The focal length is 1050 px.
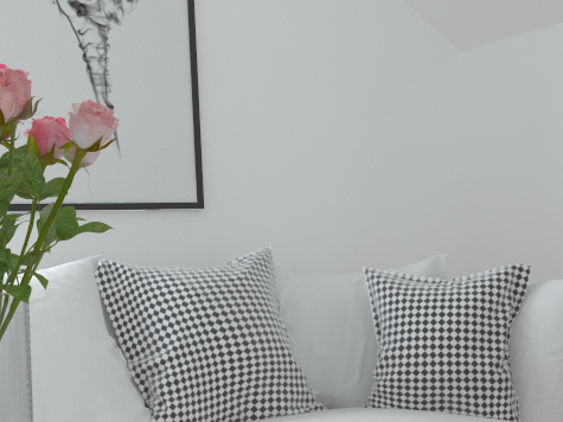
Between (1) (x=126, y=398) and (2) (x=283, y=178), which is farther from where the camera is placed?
(2) (x=283, y=178)

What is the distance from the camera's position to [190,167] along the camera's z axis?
3.27 m

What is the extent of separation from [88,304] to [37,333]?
0.18m

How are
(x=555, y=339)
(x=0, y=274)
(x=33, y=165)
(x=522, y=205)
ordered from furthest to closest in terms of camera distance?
(x=522, y=205)
(x=555, y=339)
(x=33, y=165)
(x=0, y=274)

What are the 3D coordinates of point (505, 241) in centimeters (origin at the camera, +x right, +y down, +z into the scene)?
(81, 11, 377)

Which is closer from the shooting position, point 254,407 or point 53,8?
point 254,407

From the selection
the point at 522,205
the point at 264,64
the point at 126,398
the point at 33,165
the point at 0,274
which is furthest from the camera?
the point at 522,205

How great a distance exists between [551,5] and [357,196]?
0.92 metres

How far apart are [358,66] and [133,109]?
89cm

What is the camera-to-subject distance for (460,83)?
3.94 metres

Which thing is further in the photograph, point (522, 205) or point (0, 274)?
point (522, 205)

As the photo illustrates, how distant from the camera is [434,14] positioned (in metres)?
3.81

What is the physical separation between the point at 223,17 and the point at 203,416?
140 centimetres

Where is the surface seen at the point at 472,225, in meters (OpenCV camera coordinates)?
(0.72, 0.06, 3.91)

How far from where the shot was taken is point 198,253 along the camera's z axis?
3.27 meters

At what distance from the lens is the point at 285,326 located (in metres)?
2.78

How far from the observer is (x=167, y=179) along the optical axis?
3220mm

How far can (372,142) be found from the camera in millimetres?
3681

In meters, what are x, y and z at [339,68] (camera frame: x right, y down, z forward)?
(0.20, -0.49, 3.63)

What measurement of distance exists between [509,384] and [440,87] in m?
1.52

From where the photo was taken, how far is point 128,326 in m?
2.65

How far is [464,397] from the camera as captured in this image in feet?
8.75

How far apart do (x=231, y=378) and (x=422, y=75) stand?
1.67 meters
